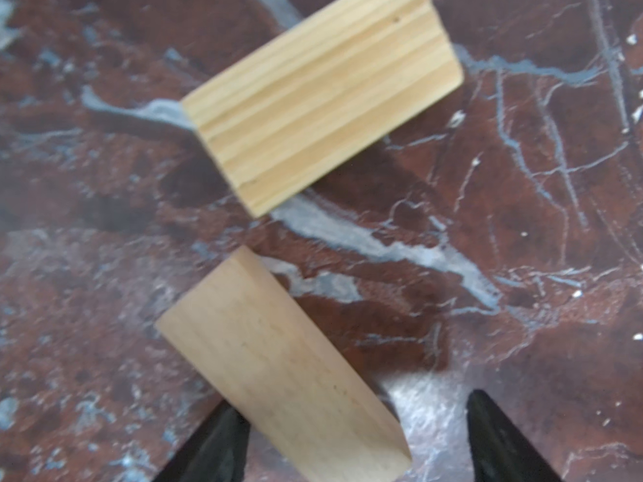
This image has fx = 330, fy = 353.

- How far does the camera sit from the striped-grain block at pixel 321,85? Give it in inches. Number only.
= 3.0
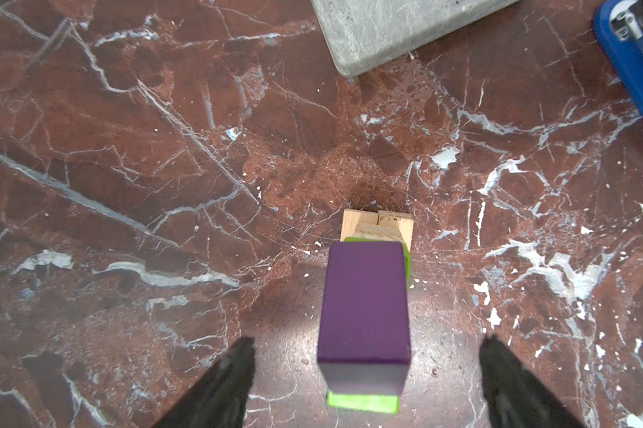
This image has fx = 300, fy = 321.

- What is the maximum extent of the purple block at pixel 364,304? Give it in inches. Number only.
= 2.6
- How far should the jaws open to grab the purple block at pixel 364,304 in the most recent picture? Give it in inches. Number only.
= 1.2
